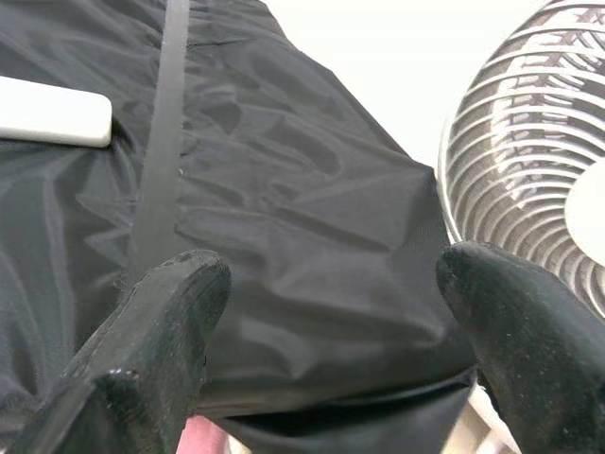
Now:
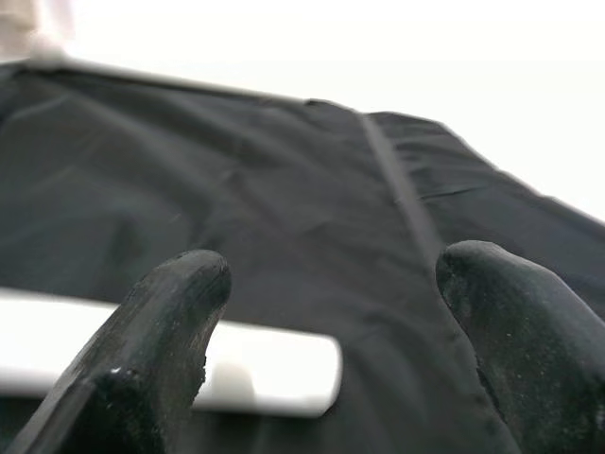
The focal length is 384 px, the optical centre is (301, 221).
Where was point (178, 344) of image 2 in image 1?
on the gripper
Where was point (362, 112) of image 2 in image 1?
out of view
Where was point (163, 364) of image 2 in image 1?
on the gripper
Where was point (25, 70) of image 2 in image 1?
out of view
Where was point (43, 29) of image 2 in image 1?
out of view
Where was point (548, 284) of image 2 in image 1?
on the gripper
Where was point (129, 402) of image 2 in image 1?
on the gripper
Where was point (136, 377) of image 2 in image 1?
on the gripper
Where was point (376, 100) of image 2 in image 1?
out of view
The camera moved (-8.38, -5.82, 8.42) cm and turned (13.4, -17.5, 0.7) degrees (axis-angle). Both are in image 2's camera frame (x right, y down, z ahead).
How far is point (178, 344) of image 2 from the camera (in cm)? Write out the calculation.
Match in image 1: it moves with the camera, so can't triangulate
Depth by eye ≈ 6.9 cm
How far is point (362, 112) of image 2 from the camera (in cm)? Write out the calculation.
Match in image 1: out of view, so can't triangulate
Depth by eye ≈ 52.4 cm
